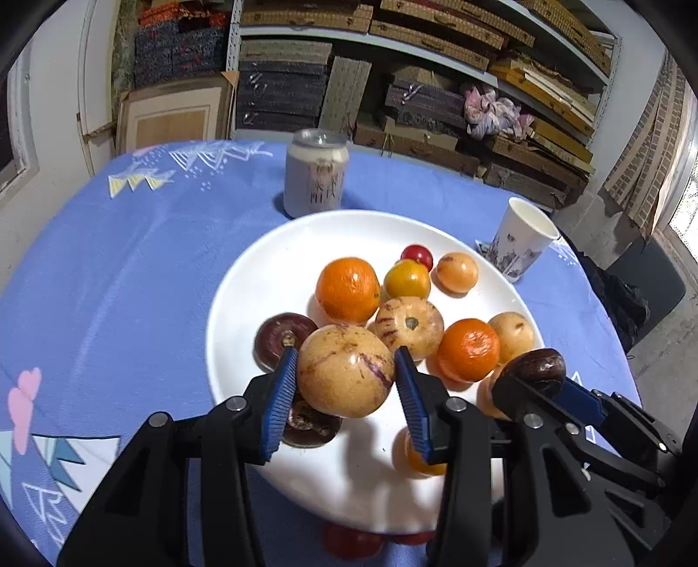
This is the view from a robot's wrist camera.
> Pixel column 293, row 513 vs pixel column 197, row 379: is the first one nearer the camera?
yes
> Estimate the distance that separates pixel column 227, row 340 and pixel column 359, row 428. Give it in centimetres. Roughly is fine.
about 9 centimetres
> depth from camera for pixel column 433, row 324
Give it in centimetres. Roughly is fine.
about 17 centimetres
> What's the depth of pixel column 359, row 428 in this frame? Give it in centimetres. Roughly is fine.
about 15 centimetres
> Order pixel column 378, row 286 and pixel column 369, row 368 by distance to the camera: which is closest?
pixel column 369, row 368
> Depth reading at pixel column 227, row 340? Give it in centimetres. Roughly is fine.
about 14 centimetres
